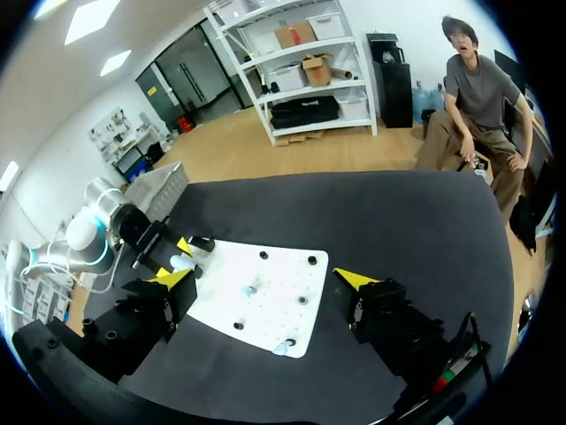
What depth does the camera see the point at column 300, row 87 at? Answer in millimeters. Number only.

1474

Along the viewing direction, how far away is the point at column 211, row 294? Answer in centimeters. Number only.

28.6

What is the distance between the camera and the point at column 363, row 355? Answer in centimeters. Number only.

15.4

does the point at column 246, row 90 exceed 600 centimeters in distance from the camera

No.

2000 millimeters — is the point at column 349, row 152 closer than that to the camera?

Yes.

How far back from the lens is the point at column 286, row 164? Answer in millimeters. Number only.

1762

